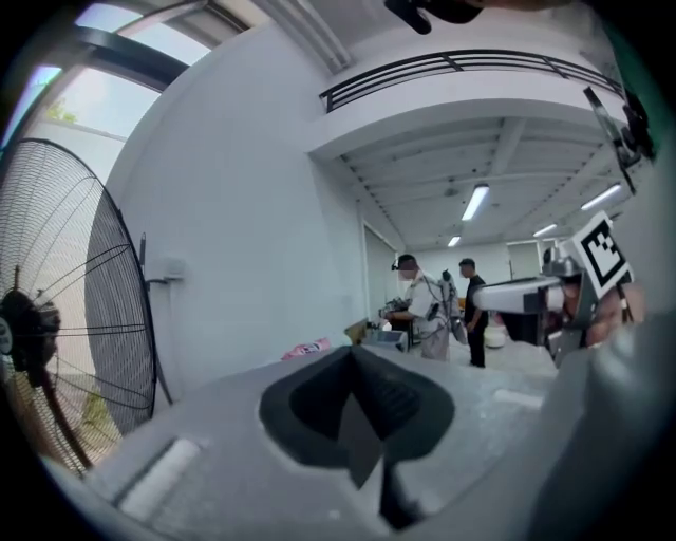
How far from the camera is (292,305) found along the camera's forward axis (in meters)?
1.010

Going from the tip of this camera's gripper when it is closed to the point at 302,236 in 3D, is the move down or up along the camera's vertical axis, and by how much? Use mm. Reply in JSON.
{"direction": "up", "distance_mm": 278}

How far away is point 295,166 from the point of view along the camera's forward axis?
3.690 ft

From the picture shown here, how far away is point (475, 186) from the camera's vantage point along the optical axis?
1539mm

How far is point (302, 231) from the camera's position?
3.825 feet

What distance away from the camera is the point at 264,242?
2.855ft

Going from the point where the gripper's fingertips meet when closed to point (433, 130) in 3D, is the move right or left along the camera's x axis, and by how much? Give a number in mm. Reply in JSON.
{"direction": "right", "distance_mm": 893}

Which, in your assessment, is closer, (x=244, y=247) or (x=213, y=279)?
(x=213, y=279)

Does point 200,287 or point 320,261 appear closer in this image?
point 200,287

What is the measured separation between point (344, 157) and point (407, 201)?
4.847 ft

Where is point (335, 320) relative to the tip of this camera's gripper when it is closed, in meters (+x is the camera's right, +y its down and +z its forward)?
(-0.078, 0.459, 1.333)

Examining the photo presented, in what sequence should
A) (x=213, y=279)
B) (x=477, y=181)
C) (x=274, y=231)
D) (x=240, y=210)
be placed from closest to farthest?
(x=213, y=279)
(x=240, y=210)
(x=274, y=231)
(x=477, y=181)

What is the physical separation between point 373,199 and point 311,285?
201.2 centimetres

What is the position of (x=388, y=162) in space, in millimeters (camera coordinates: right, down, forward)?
(556, -1279, 1717)

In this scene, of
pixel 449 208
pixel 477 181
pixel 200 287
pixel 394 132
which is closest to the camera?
pixel 200 287

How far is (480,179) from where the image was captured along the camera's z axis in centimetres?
163.8

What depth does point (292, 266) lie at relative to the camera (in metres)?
1.045

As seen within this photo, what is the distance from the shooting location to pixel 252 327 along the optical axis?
74.9cm

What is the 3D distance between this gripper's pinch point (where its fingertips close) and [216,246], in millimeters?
801

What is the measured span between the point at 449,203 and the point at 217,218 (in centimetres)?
334.2

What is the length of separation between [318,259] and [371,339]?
1.141 meters

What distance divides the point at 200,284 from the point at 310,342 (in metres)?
0.836

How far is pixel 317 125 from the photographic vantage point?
125.6cm

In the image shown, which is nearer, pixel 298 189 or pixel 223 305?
pixel 223 305

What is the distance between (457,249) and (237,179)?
19.820ft

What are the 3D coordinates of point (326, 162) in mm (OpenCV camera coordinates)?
(-164, -1066, 1459)

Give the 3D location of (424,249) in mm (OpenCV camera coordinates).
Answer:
(2846, -567, 5217)
